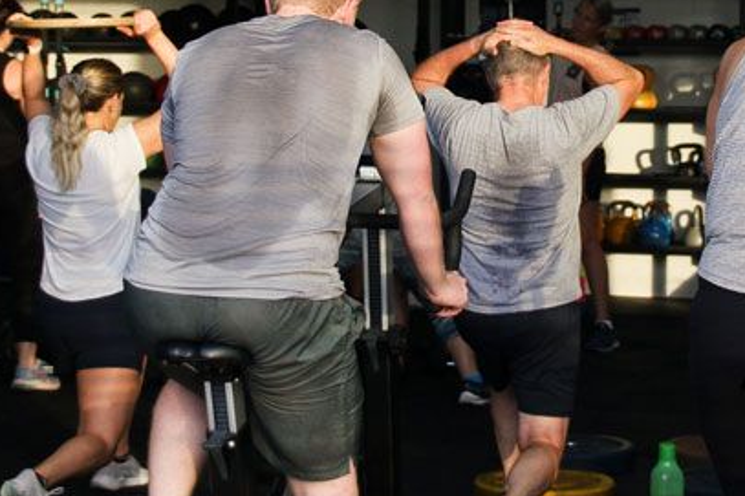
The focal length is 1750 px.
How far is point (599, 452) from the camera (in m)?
5.40
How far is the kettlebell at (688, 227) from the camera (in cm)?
943.8
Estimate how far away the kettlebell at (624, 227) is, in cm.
929.7
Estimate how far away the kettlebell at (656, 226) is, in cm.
918.0
